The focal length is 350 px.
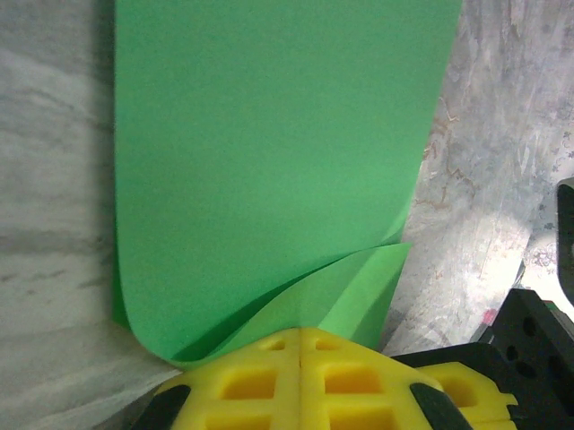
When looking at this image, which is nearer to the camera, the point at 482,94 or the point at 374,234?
the point at 374,234

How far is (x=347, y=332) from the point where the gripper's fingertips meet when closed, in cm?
2.6

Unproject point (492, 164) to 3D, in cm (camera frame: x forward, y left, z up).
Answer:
(20.7, -11.9, 3.0)

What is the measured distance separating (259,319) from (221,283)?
0.016 metres

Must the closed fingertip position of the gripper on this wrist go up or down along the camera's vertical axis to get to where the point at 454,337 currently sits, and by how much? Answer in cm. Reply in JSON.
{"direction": "down", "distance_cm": 6.1}

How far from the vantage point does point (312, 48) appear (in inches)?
2.72

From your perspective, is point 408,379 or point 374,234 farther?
point 374,234

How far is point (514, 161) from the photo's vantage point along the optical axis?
25.5 centimetres

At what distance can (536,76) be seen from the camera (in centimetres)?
23.0

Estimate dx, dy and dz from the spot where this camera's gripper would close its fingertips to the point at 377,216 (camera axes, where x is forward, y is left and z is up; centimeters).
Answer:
(1.6, -2.5, 3.5)

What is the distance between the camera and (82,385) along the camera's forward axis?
0.053 m

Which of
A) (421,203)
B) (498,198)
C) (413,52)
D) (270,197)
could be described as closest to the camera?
(270,197)

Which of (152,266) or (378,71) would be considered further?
(378,71)

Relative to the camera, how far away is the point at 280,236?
0.078 metres

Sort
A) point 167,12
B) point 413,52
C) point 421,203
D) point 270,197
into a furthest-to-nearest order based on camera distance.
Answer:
point 421,203 → point 413,52 → point 270,197 → point 167,12

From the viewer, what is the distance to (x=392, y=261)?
12.3 cm

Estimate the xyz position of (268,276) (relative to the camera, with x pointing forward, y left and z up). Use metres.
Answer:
(0.078, 0.005, -0.014)

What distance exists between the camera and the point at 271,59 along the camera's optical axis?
0.062 metres

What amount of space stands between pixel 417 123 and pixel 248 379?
9.0 cm

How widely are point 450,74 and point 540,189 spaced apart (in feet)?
1.287

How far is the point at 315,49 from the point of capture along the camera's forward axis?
70 millimetres

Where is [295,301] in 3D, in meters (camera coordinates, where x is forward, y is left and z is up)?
(0.087, -0.001, -0.021)

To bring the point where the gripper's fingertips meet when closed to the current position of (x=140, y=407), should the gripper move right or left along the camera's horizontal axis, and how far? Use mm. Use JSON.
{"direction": "left", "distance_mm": 28}

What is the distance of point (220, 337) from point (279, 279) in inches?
0.72

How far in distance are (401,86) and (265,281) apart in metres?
0.066

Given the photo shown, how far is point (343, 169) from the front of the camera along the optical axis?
88 millimetres

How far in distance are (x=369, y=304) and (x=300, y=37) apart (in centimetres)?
8.6
